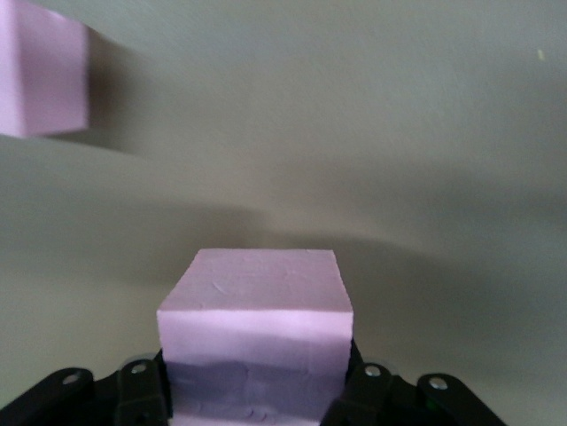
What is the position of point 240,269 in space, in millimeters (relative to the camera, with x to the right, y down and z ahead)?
(-19, 22, 146)

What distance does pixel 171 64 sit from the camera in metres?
0.20

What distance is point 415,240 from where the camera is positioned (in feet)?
0.81

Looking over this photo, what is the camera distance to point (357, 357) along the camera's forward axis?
126mm

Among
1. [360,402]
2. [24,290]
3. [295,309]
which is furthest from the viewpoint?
[24,290]

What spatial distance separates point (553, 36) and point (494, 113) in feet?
0.17

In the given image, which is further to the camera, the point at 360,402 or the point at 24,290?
the point at 24,290

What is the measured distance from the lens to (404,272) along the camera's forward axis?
0.838 feet

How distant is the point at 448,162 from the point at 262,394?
0.614 feet

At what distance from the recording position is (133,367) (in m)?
0.11

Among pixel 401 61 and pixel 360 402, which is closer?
pixel 360 402

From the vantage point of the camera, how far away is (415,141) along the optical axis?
8.79 inches

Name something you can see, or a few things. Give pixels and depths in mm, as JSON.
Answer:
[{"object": "pink cube", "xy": [256, 328], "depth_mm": 115}]

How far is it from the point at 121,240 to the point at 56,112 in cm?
9.5

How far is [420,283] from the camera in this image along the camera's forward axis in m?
0.26

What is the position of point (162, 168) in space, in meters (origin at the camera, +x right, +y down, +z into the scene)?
(-0.081, -0.032, 0.226)

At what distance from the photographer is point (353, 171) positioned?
0.23 m

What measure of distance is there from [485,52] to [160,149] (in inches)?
8.29
